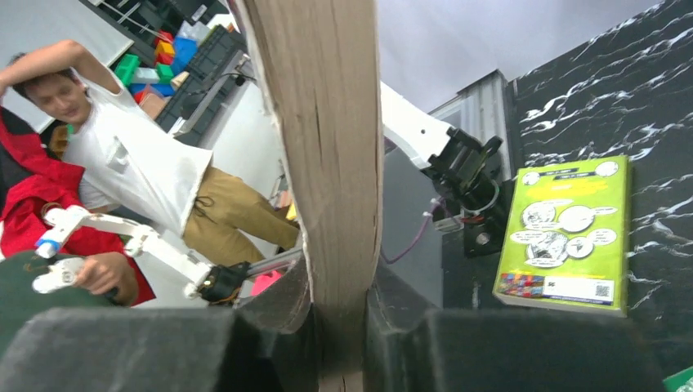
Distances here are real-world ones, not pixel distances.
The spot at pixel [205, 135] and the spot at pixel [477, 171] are 92.4 inches apart.
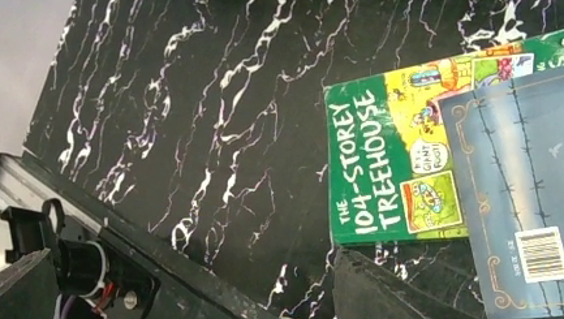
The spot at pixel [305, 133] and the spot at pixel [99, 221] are 11.8 inches apart.
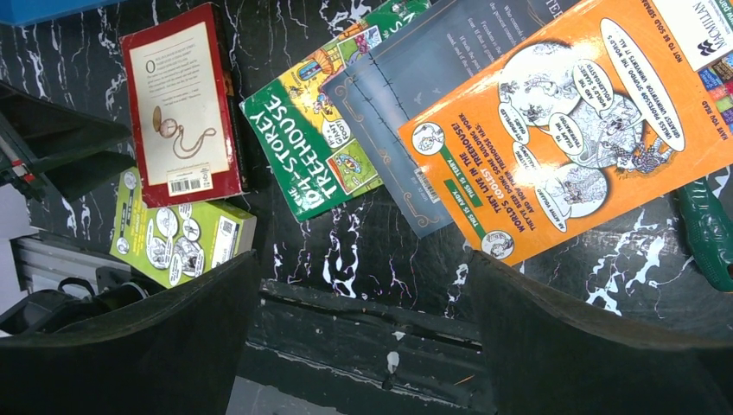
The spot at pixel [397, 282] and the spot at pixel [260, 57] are 10.5 inches apart.
